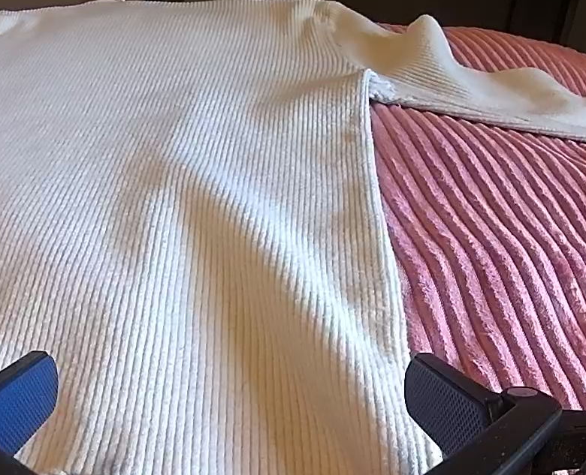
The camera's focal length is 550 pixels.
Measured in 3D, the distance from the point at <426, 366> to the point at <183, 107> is 0.316 metres.
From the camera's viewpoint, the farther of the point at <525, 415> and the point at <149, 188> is the point at <149, 188>.
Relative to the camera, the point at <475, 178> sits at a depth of 0.350 metres.
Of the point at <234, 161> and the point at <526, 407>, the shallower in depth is the point at <526, 407>.
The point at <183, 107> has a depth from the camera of 0.393 metres.
